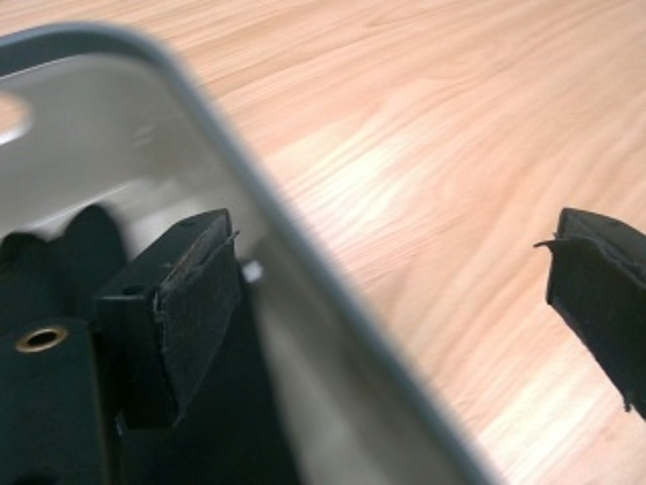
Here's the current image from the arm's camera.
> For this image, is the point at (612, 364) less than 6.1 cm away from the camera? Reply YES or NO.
NO
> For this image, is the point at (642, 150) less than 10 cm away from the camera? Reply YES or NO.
NO
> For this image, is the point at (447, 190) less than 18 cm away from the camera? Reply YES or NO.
NO
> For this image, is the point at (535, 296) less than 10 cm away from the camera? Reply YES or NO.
NO
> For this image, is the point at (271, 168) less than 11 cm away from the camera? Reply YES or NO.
NO
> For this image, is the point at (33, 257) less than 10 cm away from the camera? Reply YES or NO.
NO
